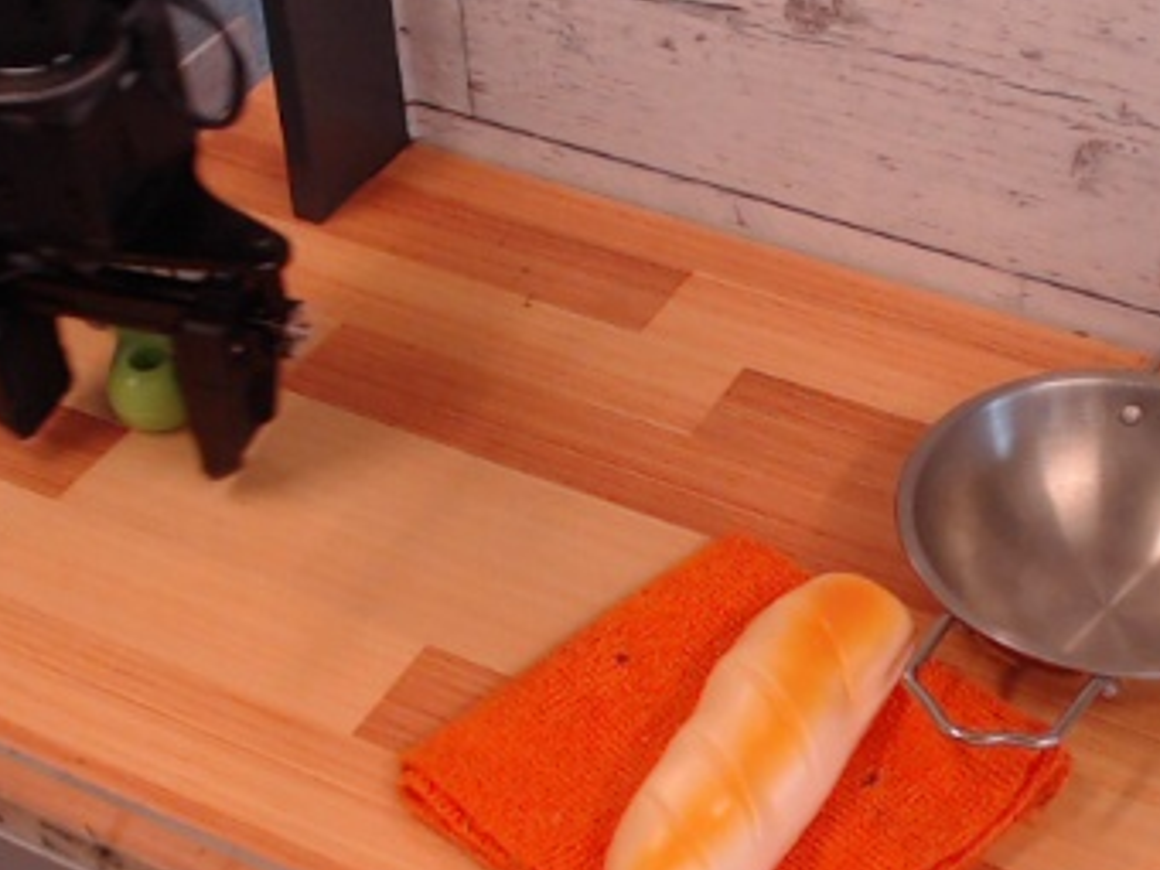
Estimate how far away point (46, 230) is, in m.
0.47
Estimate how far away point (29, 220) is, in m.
0.46
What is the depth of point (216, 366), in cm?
47.6
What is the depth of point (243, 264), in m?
0.46
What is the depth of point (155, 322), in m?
0.49
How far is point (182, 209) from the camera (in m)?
0.48
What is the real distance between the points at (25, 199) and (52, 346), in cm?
7.2
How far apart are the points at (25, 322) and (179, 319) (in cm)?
5.4
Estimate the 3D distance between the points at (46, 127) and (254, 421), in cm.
9.7
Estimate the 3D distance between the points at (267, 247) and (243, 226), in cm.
1.0
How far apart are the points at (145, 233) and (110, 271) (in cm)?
2.4
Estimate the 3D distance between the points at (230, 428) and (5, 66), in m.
0.10
